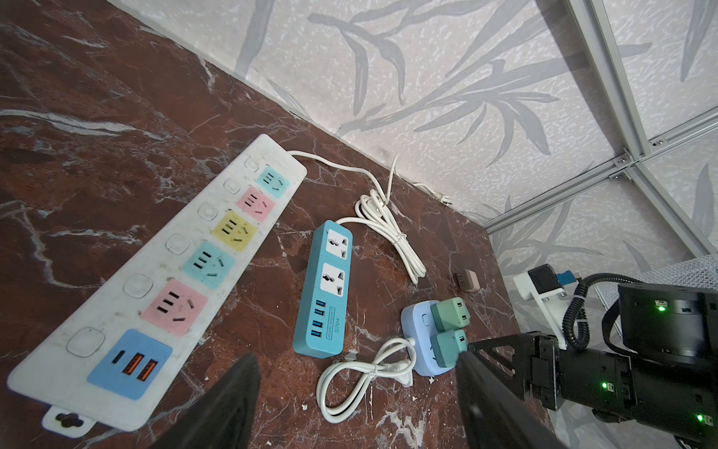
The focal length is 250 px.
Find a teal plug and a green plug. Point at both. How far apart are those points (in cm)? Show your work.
Teal plug: at (450, 343), depth ≈ 35.9 cm
Green plug: at (450, 312), depth ≈ 38.2 cm
Offset in the image plane ≈ 3.5 cm
Depth offset = 38.2 - 35.9 = 2.3 cm
Straight-line distance = √(offset in the image plane² + depth offset²) = √(3.5² + 2.3²) = 4.2 cm
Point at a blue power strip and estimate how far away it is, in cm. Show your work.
Pixel: (318, 340)
Edge pixels: (315, 357), (339, 225)
Apparent size = √((339 - 315)² + (357 - 225)²) = 134 px
Physical size ≈ 16.1 cm
Depth = focal length · physical size / apparent size = 250 · 16.1 / 134 = 30.0 cm
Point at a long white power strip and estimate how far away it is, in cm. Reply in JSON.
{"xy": [103, 368], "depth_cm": 17.1}
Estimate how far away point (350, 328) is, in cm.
34.2
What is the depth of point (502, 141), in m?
0.591
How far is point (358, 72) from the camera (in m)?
0.449
